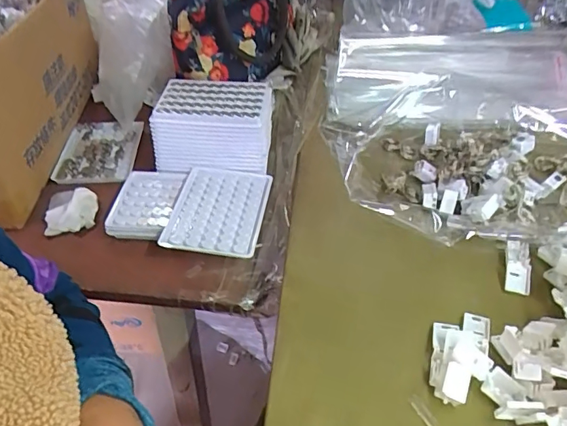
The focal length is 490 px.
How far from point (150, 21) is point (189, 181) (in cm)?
20.9

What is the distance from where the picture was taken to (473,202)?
45.6cm

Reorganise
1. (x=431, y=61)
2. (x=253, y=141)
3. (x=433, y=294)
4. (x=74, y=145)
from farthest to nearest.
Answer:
(x=431, y=61)
(x=74, y=145)
(x=253, y=141)
(x=433, y=294)

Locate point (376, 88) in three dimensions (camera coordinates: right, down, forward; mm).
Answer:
(124, -167, 661)

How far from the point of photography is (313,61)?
2.498 ft

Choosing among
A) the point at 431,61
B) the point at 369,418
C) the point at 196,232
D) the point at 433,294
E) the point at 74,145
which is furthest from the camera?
the point at 431,61

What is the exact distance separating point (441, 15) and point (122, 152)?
23.79 inches

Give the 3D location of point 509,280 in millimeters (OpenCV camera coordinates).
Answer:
(192, 58, 420)

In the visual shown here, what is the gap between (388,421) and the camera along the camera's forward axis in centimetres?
33.1

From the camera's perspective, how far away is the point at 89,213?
52.5 cm

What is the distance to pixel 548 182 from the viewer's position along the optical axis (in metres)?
0.492

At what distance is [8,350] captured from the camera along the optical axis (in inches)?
9.90

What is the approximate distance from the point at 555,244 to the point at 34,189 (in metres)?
0.533

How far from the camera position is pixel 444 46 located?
680 mm

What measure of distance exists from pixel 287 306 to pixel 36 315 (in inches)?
7.82

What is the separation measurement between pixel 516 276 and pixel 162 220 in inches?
13.40

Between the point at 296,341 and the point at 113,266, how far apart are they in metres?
0.217

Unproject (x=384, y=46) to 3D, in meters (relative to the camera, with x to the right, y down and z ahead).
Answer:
(0.139, -0.229, 0.680)

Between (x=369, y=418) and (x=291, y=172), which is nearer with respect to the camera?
(x=369, y=418)

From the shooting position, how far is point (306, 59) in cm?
76.9

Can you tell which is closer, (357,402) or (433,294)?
(357,402)

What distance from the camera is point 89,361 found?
32.2 cm

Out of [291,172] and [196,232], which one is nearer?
[196,232]
